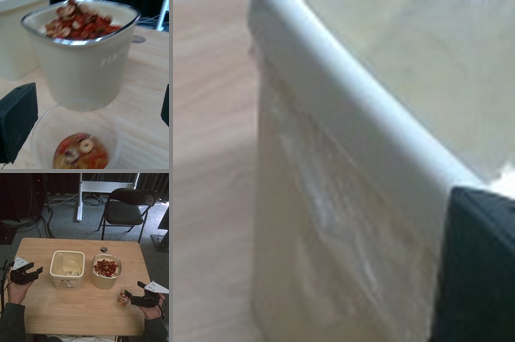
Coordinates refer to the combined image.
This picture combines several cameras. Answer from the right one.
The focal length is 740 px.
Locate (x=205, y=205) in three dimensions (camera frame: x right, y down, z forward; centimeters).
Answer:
(-6.5, 1.6, 33.6)

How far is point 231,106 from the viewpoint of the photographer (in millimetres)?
392

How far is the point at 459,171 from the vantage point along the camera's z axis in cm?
15.4

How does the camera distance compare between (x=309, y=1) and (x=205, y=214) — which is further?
(x=205, y=214)

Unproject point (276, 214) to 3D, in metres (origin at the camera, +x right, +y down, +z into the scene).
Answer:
(-0.023, 0.014, 0.240)

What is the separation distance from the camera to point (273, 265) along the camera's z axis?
0.847 feet

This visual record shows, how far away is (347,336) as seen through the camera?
8.47 inches

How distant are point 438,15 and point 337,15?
40 millimetres

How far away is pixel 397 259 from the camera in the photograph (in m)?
0.167

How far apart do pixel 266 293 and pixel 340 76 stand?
125 mm

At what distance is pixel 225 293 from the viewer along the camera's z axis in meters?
0.302

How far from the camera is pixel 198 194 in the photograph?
340mm

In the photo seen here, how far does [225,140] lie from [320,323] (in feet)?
0.595

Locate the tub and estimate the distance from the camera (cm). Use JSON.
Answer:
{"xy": [354, 323], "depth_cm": 20.4}

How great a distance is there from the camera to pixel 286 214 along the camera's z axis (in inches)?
9.09

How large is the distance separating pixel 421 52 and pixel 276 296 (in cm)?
9.9

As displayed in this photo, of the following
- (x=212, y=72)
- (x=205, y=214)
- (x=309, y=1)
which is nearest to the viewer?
(x=309, y=1)
